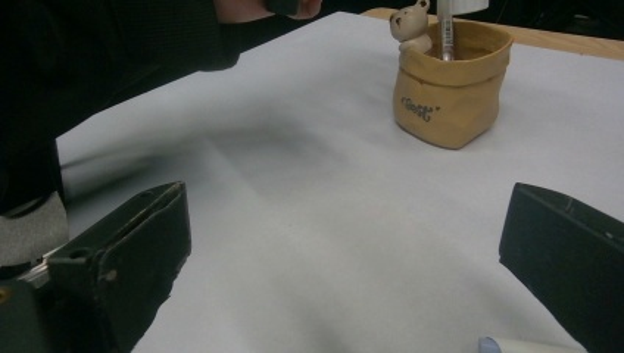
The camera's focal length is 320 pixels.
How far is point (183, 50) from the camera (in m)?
0.218
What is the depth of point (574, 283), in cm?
6.8
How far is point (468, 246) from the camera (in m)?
0.195
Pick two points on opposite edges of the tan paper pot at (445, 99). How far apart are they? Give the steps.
True size ≈ 10.0 cm
Edge pixels: (437, 144), (461, 23)
Size in pixels = √((461 - 437)² + (144 - 23)²) = 123 px
